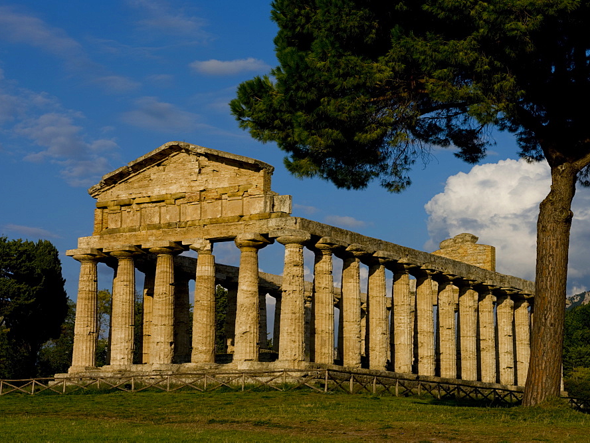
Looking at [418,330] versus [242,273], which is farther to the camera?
[418,330]

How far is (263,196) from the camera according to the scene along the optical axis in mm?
37437

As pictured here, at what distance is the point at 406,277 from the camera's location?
140 feet

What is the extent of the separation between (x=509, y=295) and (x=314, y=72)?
2837 cm

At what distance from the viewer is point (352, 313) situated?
3928cm

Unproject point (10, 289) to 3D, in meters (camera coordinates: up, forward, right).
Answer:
(-3.82, 51.99, -15.94)

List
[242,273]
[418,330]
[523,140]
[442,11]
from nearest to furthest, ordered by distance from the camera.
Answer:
[442,11], [523,140], [242,273], [418,330]

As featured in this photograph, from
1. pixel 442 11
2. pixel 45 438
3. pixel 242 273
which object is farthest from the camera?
pixel 242 273

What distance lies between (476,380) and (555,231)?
2401cm

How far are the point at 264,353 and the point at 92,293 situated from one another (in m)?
8.86

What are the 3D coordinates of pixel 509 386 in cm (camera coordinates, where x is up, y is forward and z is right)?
(-898, 5063, 1174)

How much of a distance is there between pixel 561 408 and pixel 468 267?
2323 centimetres

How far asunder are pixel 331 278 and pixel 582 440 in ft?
59.0

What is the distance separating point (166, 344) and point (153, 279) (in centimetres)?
587

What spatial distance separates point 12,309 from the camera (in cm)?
5224

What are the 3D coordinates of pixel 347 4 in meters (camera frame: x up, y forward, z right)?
(6.41, 27.47, 1.55)

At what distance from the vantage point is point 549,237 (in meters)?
26.0

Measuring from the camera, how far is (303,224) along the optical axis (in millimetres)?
36813

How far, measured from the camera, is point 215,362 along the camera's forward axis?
134 ft

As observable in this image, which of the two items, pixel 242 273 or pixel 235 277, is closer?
pixel 242 273

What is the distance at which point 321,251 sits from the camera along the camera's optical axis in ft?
126

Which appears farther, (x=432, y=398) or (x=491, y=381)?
(x=491, y=381)

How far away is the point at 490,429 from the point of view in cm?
2305
